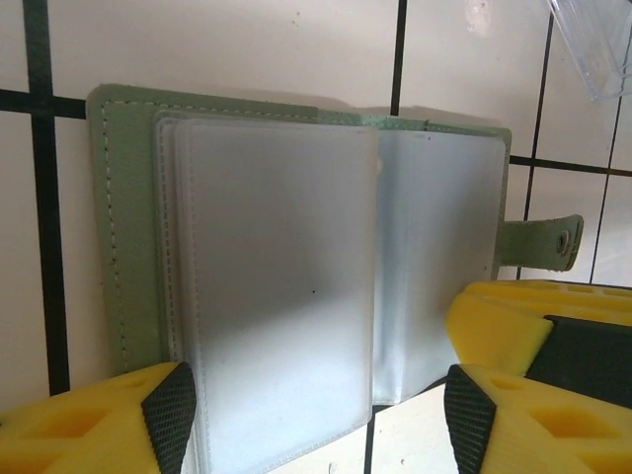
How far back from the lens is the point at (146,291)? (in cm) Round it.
9
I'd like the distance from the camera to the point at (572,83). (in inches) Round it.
8
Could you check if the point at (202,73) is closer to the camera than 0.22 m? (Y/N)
Y
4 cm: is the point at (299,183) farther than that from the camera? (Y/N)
Y
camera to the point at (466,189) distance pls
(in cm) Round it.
14
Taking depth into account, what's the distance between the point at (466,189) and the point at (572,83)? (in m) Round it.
0.12
